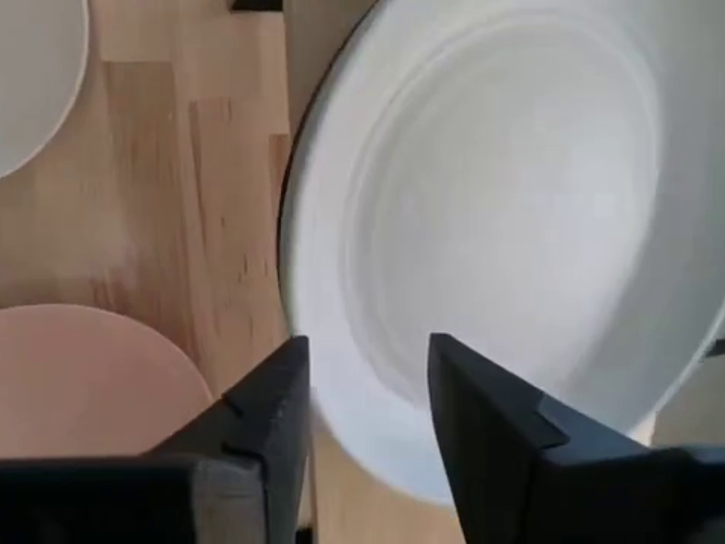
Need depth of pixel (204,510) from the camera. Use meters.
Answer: 0.035
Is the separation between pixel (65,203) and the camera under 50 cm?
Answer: Yes
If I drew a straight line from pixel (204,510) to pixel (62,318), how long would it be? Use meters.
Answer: 0.309
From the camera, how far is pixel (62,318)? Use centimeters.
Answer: 28.9
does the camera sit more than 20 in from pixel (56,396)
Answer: No
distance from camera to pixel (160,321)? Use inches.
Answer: 12.3
